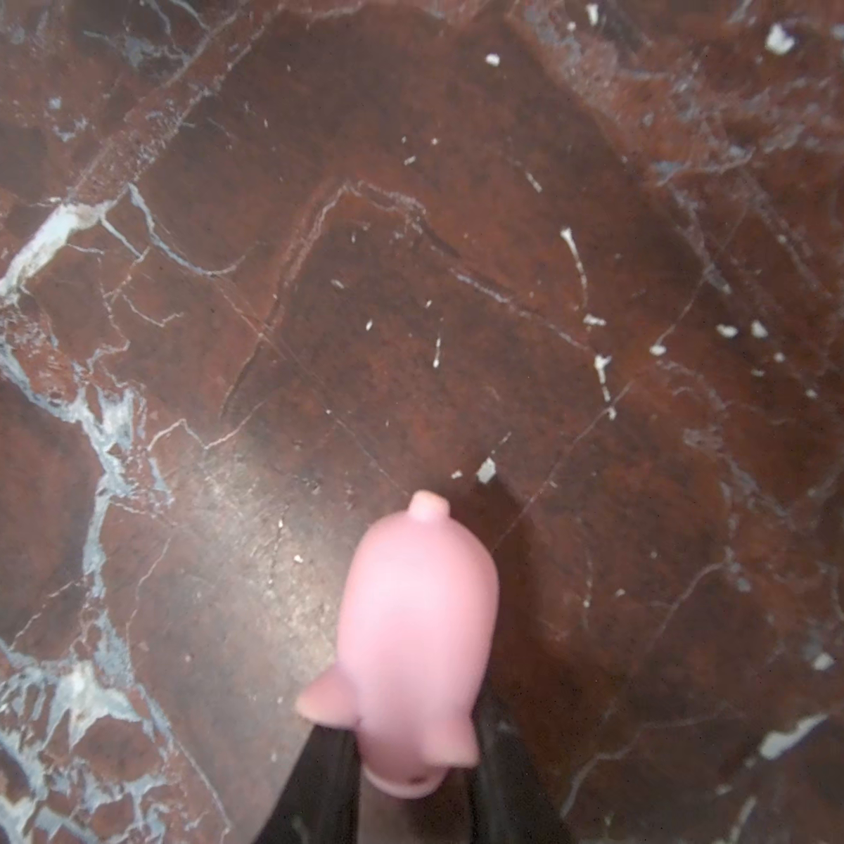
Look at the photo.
> Find the true width of the pink pig seen at (398, 690).
A) 1.7 centimetres B) 2.7 centimetres
B
> Please report the distance between the lens and the pink pig seen at (398, 690).
A) 7.9 centimetres B) 5.1 centimetres
A
